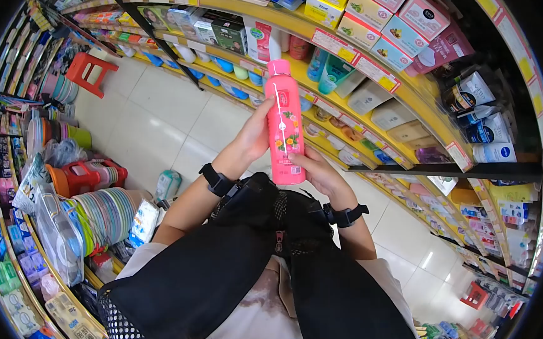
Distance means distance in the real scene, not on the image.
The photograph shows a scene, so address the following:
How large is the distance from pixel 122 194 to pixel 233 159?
1.035 meters

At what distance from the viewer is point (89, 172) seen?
2.846 feet

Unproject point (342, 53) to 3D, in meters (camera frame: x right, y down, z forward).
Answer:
(0.136, -0.218, 0.298)

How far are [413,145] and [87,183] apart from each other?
173.0 cm

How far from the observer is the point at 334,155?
1152 mm

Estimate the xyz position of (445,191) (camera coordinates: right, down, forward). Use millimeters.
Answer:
(679, 80, 514)

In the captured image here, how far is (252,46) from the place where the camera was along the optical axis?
47.3 centimetres

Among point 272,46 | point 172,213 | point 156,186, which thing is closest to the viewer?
point 172,213

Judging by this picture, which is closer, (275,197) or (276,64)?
(276,64)

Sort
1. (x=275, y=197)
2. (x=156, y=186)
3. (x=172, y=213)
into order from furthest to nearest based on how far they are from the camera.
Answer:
(x=156, y=186) > (x=275, y=197) > (x=172, y=213)

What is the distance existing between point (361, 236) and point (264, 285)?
0.745 feet

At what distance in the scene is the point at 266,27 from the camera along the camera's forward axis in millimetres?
365

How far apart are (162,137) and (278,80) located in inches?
50.61

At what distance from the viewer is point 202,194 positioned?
0.997 feet

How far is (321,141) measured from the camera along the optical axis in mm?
1123

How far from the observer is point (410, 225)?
121.6cm

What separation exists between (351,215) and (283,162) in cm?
15.4

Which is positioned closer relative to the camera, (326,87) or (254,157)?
(254,157)

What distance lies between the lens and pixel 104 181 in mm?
994

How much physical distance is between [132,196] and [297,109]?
4.723 feet

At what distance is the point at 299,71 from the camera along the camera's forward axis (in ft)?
1.731

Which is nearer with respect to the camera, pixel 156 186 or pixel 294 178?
pixel 294 178

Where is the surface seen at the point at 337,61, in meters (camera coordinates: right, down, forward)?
(0.156, -0.253, 0.383)
